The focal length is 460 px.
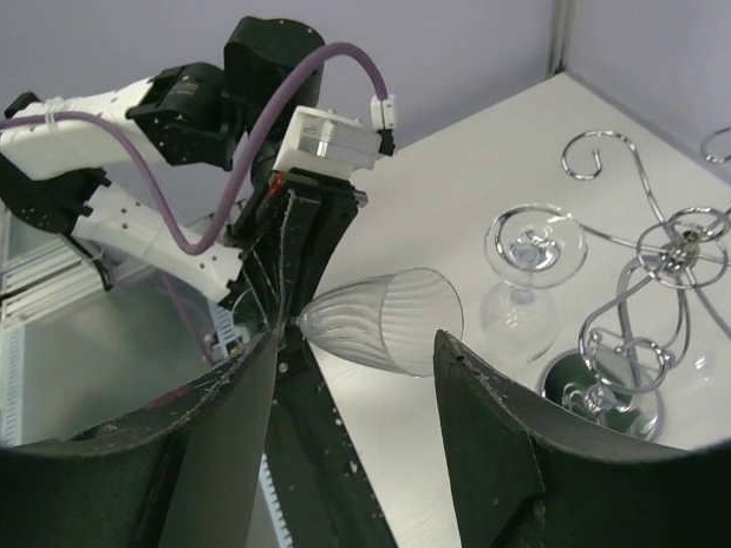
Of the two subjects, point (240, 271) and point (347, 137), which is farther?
point (240, 271)

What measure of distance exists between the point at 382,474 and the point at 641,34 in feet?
2.701

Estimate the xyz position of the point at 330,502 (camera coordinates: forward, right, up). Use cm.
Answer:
(57.2, -4.4, -28.5)

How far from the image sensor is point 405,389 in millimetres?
642

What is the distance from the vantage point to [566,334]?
641 mm

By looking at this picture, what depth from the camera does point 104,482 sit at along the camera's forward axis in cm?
4.8

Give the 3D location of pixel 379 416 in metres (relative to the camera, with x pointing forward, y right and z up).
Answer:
(0.627, 0.019, -0.193)

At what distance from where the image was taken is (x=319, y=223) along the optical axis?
0.335 meters

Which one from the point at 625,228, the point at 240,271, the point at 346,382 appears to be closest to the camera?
the point at 240,271

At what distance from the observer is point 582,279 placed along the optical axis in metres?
0.684

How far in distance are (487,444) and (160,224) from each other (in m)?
0.554

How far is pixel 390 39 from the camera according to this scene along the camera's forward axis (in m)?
0.814

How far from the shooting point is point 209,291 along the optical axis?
60.7 cm

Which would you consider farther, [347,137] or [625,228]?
[625,228]

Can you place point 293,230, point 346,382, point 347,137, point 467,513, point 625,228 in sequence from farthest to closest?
point 625,228, point 346,382, point 293,230, point 347,137, point 467,513

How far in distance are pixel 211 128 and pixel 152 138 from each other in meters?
0.056

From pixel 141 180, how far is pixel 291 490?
0.571 m

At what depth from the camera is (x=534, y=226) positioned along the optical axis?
0.340 m

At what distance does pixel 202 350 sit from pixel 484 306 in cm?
44.8

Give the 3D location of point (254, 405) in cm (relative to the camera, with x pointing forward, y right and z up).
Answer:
(11.6, -2.8, -3.3)

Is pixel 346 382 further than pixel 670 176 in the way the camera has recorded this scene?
No

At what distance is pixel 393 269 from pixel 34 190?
48.9cm

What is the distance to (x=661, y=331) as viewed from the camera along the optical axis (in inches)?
24.30
